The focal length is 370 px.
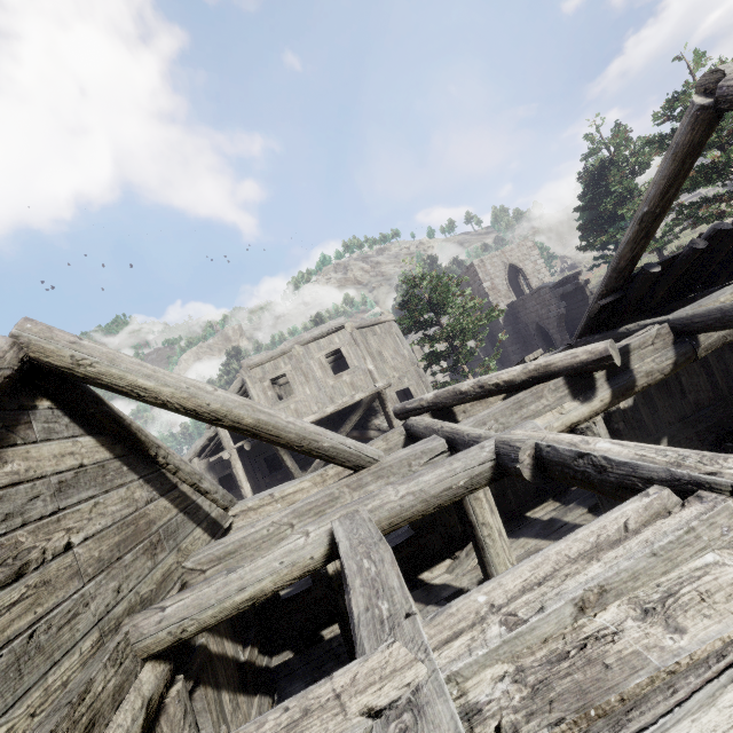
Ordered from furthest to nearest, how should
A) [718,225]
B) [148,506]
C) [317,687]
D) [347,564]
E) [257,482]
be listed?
[257,482] → [718,225] → [148,506] → [347,564] → [317,687]

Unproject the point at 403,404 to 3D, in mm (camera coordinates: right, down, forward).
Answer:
(893, 921, 8797)

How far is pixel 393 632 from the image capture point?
6.47 ft

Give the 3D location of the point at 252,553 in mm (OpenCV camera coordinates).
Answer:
(-1585, 2605, 5098)

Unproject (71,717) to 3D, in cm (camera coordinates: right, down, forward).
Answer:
(-206, 245, 256)

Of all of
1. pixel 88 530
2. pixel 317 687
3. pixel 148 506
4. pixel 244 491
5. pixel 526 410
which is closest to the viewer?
pixel 317 687

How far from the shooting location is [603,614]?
5.36ft

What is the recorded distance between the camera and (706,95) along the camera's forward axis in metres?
5.16

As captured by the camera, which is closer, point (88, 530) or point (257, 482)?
point (88, 530)

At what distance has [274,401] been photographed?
14086 millimetres

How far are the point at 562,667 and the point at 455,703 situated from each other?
1.53 feet

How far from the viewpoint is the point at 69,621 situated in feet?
10.1

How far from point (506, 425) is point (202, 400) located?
450 cm

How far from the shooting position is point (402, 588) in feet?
7.51

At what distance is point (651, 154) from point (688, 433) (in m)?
19.9

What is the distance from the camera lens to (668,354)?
634 centimetres

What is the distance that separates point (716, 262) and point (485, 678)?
417 inches

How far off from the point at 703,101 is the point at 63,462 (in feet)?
30.0

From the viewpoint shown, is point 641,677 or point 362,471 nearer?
point 641,677

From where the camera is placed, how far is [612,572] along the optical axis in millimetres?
1685

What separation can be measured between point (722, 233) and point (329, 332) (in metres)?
11.3

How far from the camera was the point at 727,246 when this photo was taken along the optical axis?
25.9 feet

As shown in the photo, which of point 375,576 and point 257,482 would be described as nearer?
point 375,576
